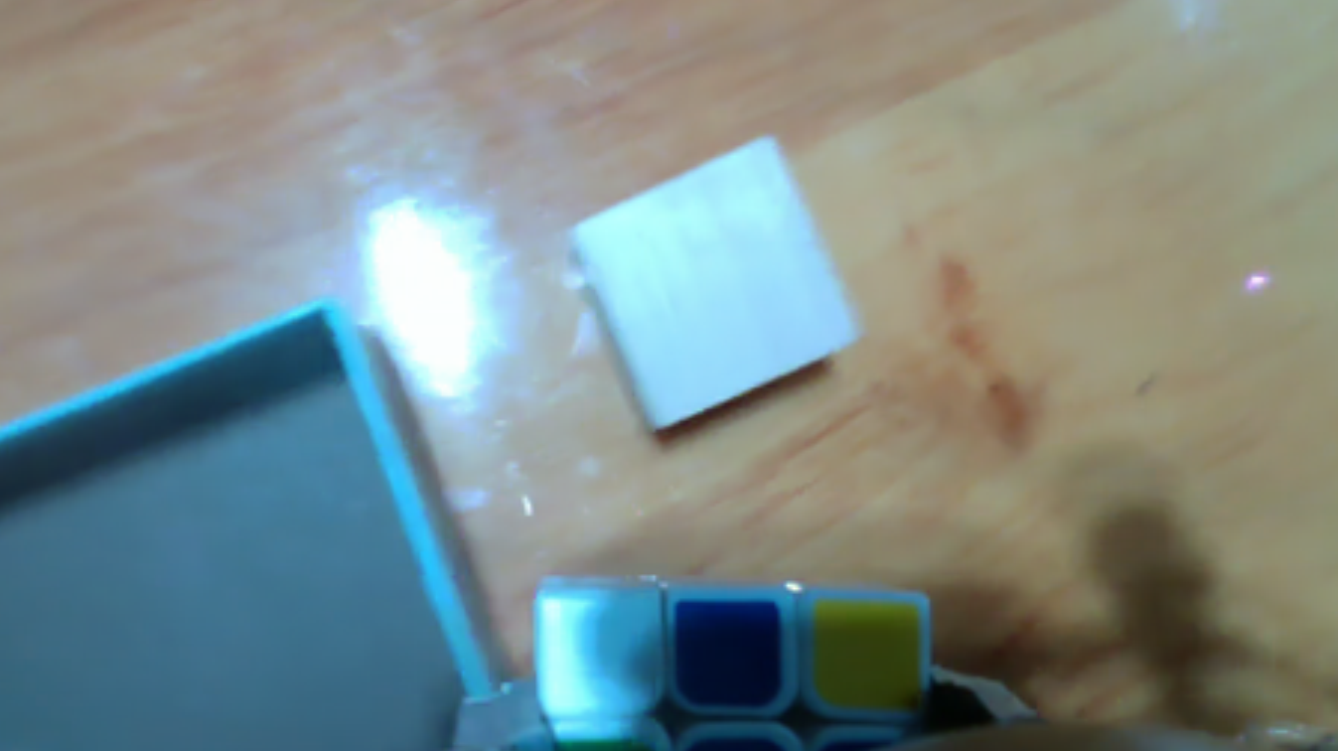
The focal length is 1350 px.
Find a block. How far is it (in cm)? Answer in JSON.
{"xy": [713, 281], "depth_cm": 29.7}
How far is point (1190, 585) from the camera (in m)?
0.343
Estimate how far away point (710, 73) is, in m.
0.349
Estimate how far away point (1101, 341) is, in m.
0.345
